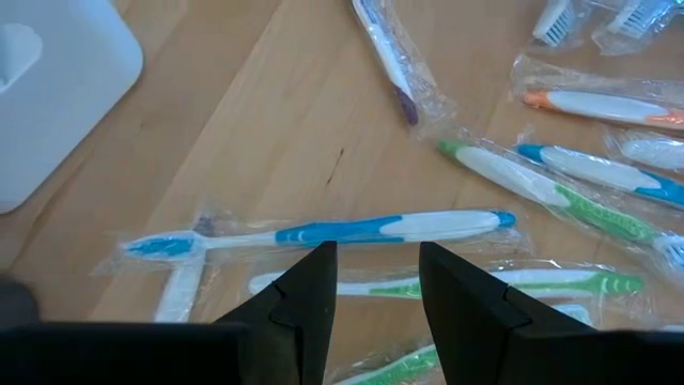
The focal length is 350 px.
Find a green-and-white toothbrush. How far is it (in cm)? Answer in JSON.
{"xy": [509, 174], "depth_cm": 17.4}
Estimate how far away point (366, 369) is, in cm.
15.8
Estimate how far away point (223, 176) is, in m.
0.181
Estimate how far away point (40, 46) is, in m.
0.142
